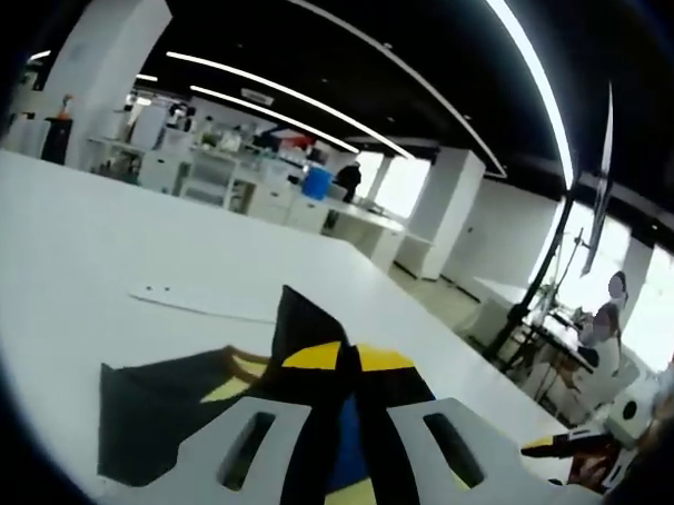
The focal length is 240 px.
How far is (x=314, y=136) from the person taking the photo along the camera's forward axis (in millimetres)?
5629

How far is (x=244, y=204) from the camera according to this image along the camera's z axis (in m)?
2.201

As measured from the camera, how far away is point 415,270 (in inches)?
162.23

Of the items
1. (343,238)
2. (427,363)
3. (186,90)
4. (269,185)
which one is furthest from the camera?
(186,90)

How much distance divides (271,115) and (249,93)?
0.915 m

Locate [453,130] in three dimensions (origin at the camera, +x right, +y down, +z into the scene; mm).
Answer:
(2049, -2152, 3418)

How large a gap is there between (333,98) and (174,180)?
3812mm

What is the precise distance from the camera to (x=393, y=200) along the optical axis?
219.67 inches

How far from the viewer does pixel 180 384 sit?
18.1 cm

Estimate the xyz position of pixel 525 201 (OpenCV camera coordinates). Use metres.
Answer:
(3.852, -1.001, 3.617)

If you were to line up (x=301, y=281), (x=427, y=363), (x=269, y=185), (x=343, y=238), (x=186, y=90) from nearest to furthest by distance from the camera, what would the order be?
(x=427, y=363) → (x=301, y=281) → (x=269, y=185) → (x=343, y=238) → (x=186, y=90)

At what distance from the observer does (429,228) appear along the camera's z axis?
13.565 ft

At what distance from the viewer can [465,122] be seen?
109.27 inches

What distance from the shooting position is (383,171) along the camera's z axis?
5724 mm

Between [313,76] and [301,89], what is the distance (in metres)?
0.830

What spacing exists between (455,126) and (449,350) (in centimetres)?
403.2

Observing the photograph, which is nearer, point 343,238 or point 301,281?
point 301,281

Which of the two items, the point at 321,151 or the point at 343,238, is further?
the point at 321,151

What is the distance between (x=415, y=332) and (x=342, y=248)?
1.717 feet

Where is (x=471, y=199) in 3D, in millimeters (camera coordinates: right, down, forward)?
(2697, -1050, 4131)

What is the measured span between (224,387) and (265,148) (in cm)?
607.5

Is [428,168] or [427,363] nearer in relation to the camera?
[427,363]

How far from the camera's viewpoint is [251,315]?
0.359 meters
